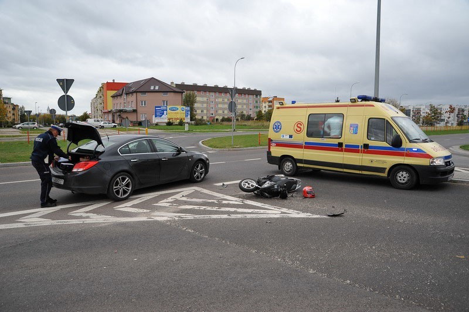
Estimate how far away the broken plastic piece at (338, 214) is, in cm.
618.8
